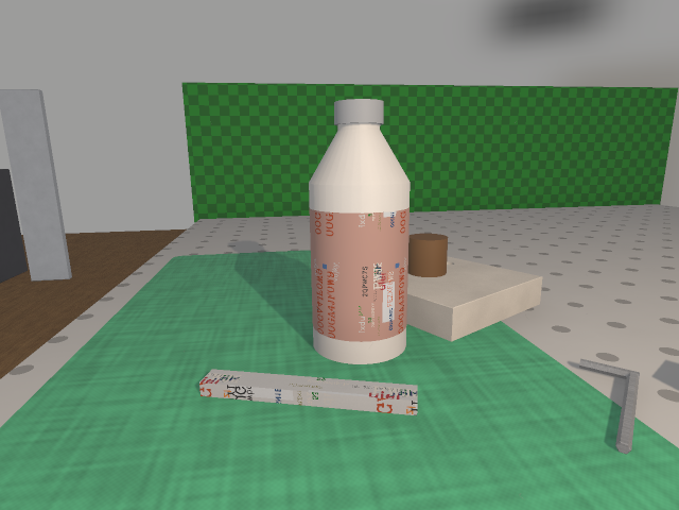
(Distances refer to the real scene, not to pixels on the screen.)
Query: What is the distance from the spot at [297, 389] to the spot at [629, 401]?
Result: 16.6 cm
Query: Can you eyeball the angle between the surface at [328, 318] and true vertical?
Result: 0°
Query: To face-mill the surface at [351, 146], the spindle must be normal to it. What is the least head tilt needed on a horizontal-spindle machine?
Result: 31°
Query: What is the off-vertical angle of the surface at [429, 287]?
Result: 90°
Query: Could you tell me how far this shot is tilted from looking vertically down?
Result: 77°
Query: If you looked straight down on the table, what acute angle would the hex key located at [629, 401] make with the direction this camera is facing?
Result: 37°
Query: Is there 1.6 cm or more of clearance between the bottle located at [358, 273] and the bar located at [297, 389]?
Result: yes
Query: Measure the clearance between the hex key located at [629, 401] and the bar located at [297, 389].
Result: 8.5 cm
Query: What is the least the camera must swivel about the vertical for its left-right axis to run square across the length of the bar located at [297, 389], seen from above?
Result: 80°
